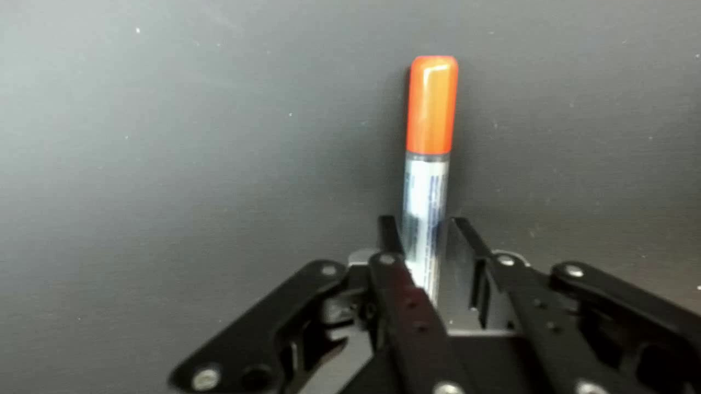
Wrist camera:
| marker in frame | 1 |
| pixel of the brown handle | can't see any brown handle |
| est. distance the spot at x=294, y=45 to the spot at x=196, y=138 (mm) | 59 |
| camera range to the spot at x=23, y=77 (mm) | 167 |
